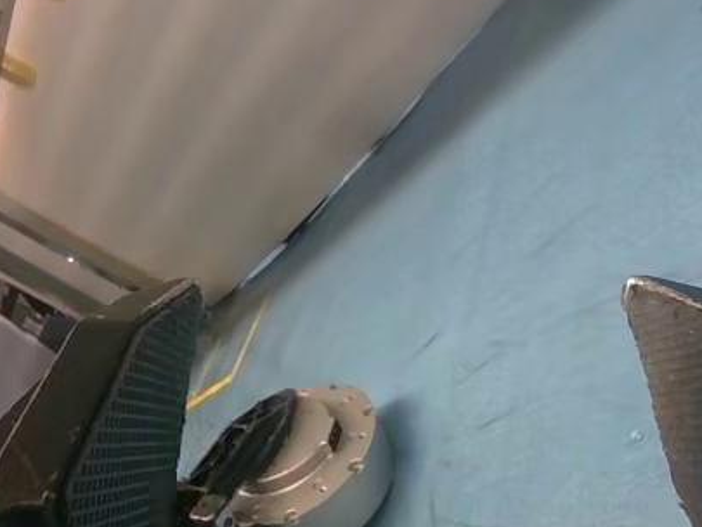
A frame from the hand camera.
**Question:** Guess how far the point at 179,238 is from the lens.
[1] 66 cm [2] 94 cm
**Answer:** 2

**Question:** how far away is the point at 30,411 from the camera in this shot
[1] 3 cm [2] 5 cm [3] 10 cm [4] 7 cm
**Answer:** 4

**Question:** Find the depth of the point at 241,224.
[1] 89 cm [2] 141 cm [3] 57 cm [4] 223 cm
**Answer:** 1

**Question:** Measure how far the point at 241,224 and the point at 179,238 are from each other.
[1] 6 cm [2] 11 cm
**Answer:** 2

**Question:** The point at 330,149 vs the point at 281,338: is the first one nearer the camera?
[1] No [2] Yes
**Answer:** 1

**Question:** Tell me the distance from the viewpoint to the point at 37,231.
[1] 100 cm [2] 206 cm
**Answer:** 1

